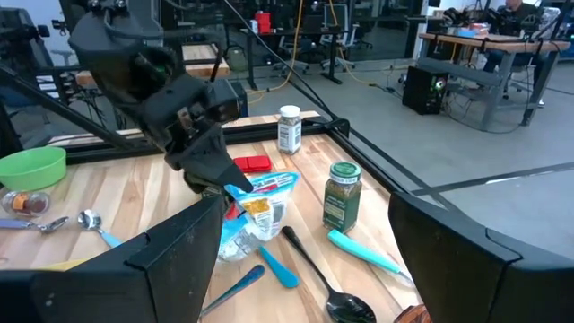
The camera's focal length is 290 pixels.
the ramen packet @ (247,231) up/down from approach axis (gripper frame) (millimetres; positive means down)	125
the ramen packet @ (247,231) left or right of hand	left
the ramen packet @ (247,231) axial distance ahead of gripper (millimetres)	169
